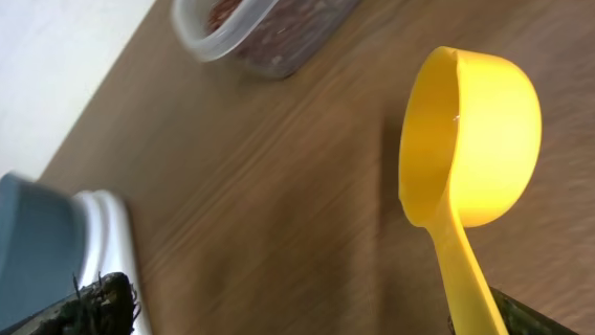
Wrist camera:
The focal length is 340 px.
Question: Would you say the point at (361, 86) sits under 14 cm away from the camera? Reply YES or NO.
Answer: NO

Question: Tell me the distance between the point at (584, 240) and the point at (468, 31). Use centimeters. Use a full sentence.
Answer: A string stretched from the point at (584, 240) to the point at (468, 31) would measure 12.0 cm.

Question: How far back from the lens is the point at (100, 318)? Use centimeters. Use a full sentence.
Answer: The z-distance from the camera to the point at (100, 318) is 8.0 cm.

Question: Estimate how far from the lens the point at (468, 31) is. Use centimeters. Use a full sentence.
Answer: Looking through the camera, the point at (468, 31) is about 18.9 cm away.

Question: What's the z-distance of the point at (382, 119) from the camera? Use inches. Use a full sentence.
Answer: The point at (382, 119) appears at a camera distance of 8.2 in.

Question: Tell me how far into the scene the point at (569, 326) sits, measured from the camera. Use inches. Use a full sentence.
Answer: From the lens, the point at (569, 326) is about 5.0 in away.

